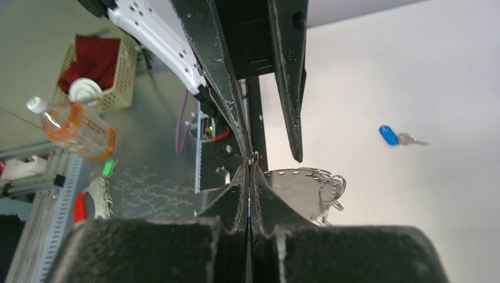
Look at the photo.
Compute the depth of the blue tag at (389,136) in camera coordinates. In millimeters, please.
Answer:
I'd estimate 504 mm.
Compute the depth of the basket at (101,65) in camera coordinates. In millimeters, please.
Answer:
I'd estimate 765 mm.
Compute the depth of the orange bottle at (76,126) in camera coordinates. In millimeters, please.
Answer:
I'd estimate 552 mm.
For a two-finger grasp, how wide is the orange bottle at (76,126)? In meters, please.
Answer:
0.101 m or so.
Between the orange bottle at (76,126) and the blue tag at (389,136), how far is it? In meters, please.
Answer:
I get 0.659 m.
